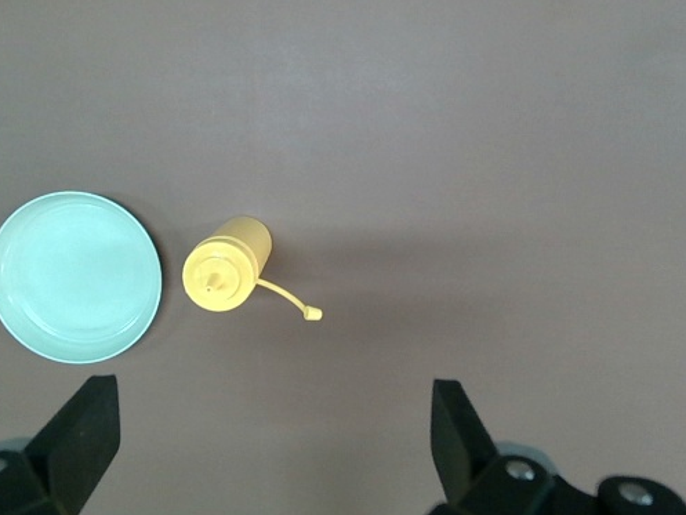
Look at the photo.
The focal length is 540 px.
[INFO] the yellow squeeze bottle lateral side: left
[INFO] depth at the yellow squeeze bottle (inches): 18
